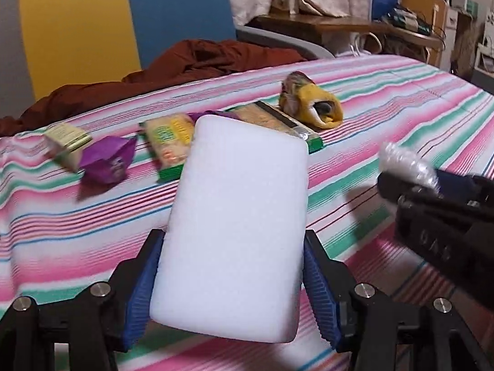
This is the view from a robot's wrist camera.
Input: Give me the depth of the white sponge. In centimetres, please.
Output: about 9.4 cm
Input: Let's figure out how wide the white sponge is. In centimetres, please.
Output: about 5.3 cm
